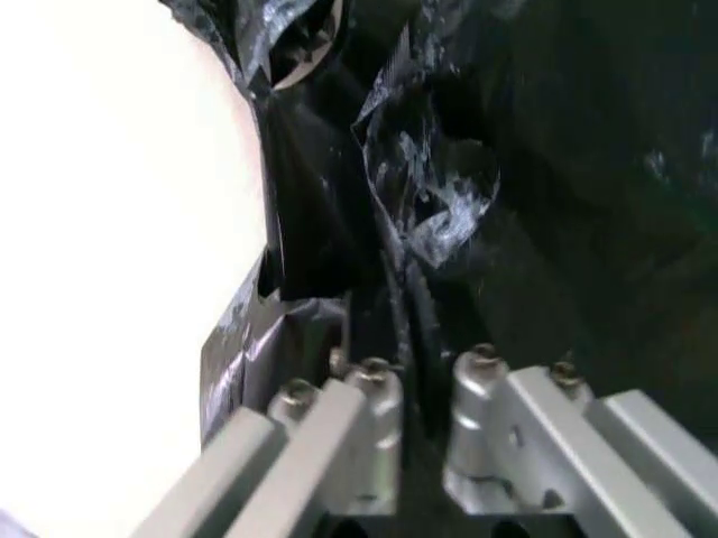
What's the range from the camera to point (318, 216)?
129 mm

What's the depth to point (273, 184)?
125 mm

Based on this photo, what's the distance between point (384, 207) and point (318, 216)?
23 mm

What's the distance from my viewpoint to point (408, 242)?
123 mm

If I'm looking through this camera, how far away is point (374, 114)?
122 mm

